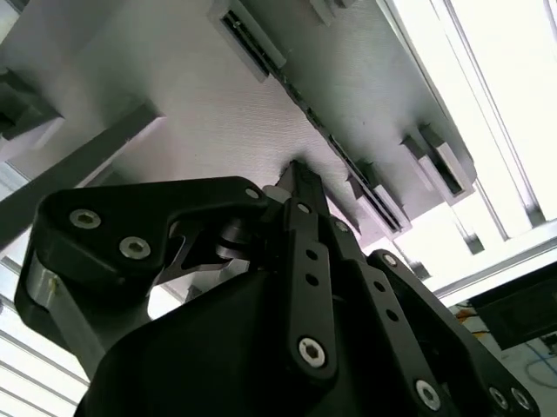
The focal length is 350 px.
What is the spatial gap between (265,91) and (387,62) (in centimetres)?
6.1

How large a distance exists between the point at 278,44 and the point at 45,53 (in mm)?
116

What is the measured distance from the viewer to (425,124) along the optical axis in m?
0.182

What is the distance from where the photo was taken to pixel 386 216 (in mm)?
180

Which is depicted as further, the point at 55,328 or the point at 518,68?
the point at 518,68

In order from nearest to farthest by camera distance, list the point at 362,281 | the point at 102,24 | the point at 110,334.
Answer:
the point at 110,334 < the point at 362,281 < the point at 102,24

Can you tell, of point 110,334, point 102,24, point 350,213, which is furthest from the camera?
point 350,213

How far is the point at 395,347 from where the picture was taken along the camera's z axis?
0.075 m

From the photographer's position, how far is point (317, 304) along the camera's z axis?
7.9cm

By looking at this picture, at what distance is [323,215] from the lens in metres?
0.135

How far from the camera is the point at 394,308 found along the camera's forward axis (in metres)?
0.090

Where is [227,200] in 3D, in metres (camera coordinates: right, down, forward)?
(-0.016, -0.002, 0.110)

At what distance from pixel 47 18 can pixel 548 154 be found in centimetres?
27.1

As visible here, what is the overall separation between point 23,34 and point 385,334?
0.678 ft

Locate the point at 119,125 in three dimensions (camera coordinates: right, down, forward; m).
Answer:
(-0.071, -0.036, 0.155)

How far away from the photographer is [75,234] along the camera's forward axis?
7.1 centimetres

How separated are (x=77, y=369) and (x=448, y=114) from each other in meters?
0.372

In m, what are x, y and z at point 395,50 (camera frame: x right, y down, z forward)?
(0.056, -0.074, 0.164)

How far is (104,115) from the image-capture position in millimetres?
185

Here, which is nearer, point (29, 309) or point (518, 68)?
point (29, 309)

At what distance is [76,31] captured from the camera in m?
0.164

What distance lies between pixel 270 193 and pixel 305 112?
46 millimetres
